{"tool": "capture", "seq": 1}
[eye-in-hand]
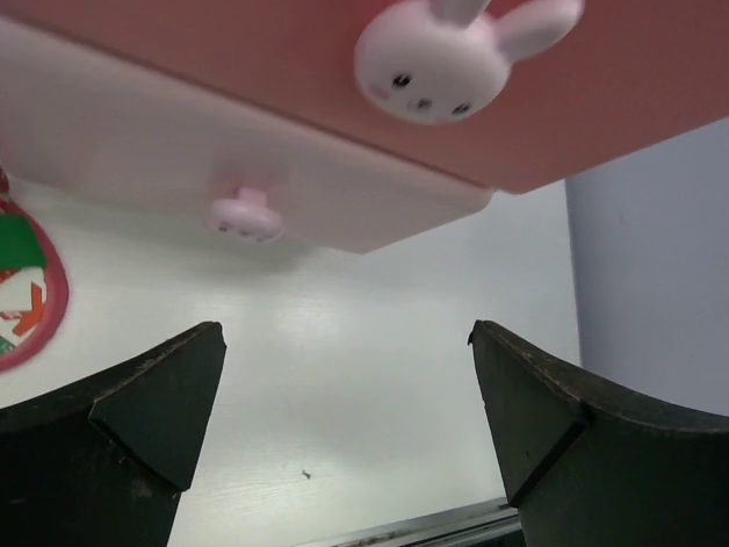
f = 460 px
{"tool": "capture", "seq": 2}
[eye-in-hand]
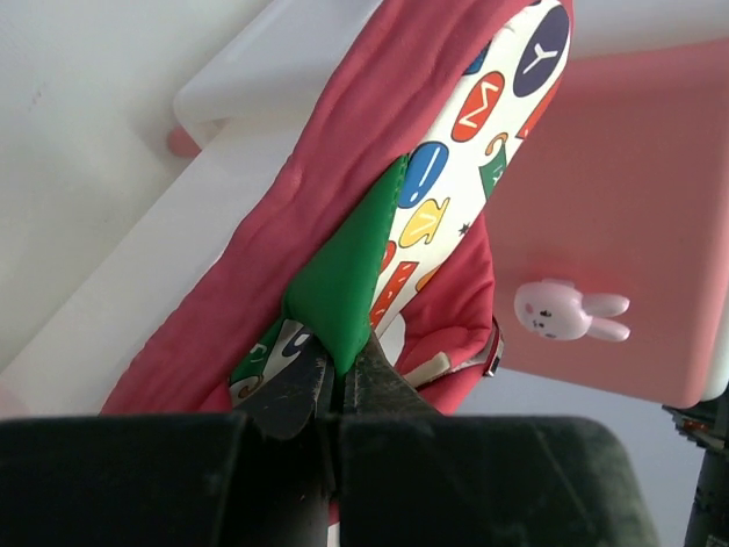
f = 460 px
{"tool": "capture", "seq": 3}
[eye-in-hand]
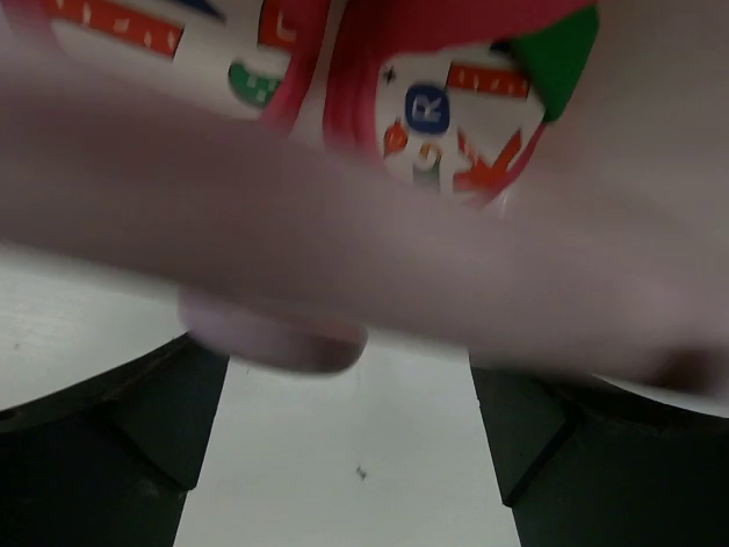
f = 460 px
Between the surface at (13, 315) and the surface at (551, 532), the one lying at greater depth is the surface at (13, 315).
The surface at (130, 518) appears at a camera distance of 8.9 cm.
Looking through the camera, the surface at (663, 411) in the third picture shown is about 7.3 cm away.
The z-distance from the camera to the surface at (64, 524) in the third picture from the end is 7.3 cm.
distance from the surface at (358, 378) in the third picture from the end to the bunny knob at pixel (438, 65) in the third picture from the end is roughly 45.1 cm
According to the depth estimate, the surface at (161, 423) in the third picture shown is 10.2 cm from the camera.
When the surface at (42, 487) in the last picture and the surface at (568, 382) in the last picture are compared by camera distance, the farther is the surface at (568, 382) in the last picture.
